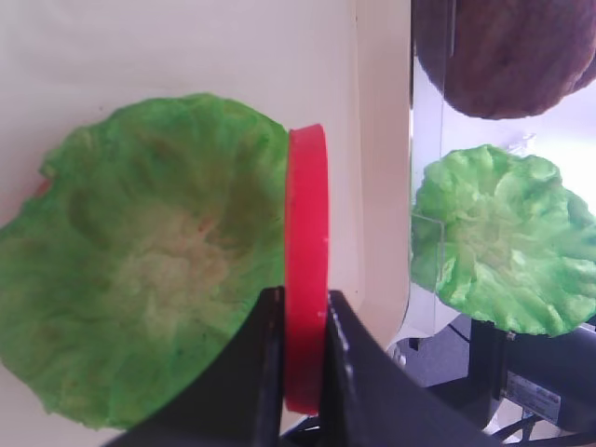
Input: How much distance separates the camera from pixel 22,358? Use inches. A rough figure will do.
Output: 5 inches
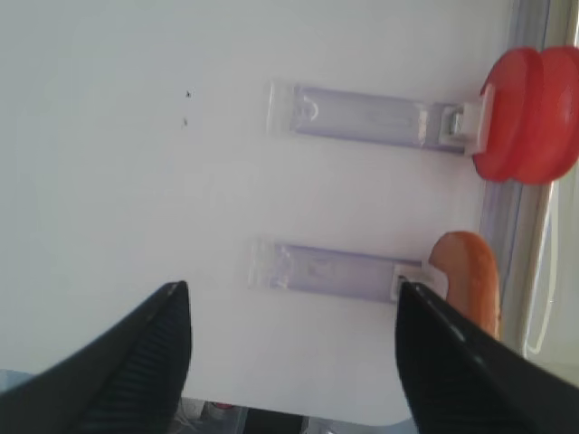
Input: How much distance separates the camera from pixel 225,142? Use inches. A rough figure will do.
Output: 13 inches
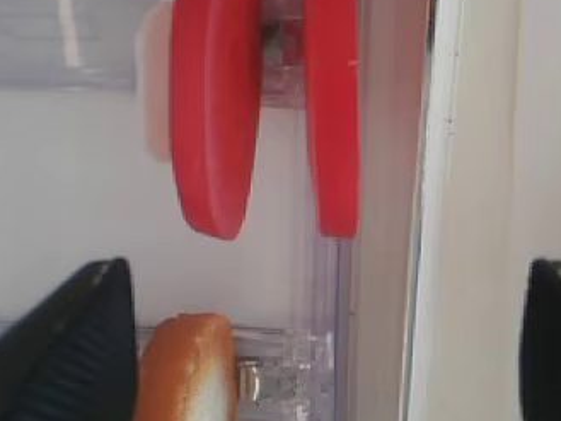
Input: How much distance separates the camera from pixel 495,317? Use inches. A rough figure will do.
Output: 11 inches
